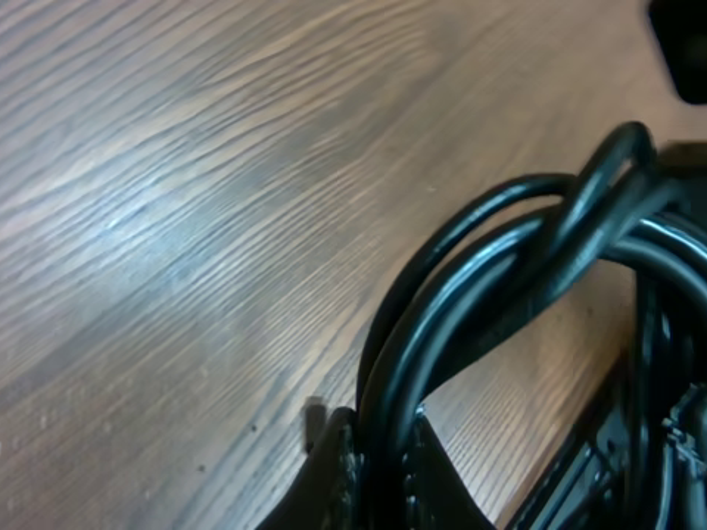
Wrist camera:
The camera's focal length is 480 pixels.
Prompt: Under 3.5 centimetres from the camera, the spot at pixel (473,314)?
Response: No

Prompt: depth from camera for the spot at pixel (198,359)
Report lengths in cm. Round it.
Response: 28 centimetres

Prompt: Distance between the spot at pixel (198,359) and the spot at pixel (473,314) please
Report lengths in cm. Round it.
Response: 23 centimetres

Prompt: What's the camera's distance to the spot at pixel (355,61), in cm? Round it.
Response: 34 centimetres

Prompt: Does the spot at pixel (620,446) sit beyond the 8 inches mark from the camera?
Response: Yes

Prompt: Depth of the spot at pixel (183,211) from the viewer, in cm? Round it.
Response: 28 centimetres

